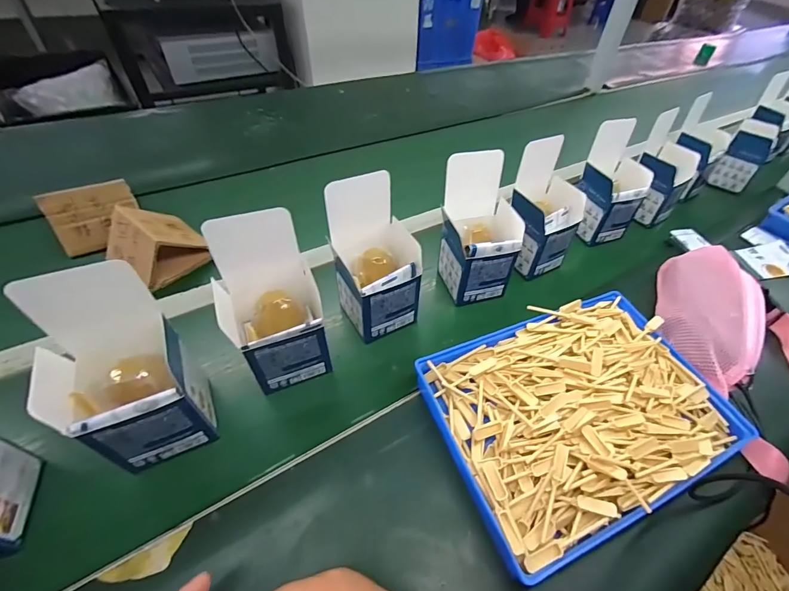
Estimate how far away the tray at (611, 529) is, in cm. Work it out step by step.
Edge pixels: (507, 572), (749, 421)
True size ≈ 32.7 cm
Size in pixels = √((749 - 507)² + (572 - 421)²) = 285 px
Focal length ≈ 380 px
Distance from the camera = focal length × true size / size in pixels = 380 × 32.7 / 285 = 43.6 cm
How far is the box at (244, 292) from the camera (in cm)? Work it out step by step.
Edge pixels: (249, 212), (282, 389)
True size ≈ 19.4 cm
Size in pixels = √((282 - 249)² + (389 - 212)²) = 180 px
Distance from the camera = focal length × true size / size in pixels = 380 × 19.4 / 180 = 41.0 cm
